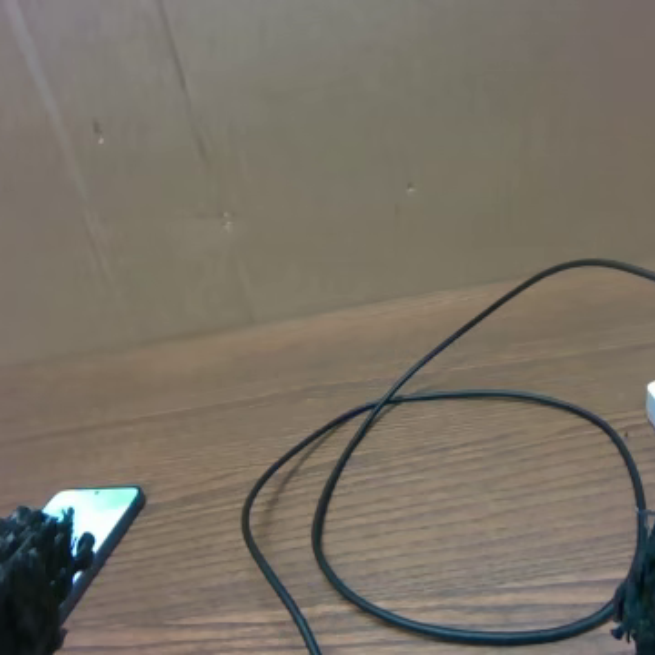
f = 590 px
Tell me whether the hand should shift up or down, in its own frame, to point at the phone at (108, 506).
down

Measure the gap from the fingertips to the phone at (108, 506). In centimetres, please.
36.9

